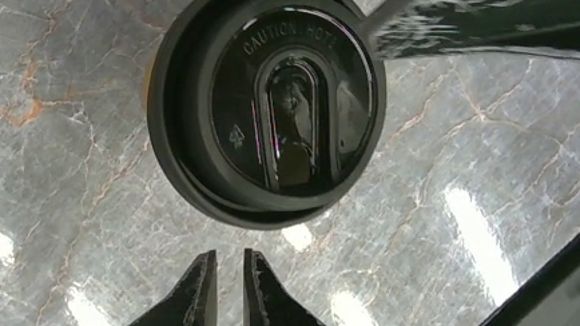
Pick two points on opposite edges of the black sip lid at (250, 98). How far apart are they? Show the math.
Real span ≈ 8.0 cm
Endpoints: (149, 98), (384, 98)
Span in pixels = 384 − 149 = 235 px
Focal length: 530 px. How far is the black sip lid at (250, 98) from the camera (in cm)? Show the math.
Depth = focal length × real span ÷ span in pixels = 530 × 8.0 ÷ 235 = 18.0 cm
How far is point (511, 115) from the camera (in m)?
0.342
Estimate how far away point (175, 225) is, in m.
0.278
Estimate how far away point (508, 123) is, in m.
0.343
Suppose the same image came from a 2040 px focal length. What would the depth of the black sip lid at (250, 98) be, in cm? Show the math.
Depth = focal length × real span ÷ span in pixels = 2040 × 8.0 ÷ 235 = 69.4 cm
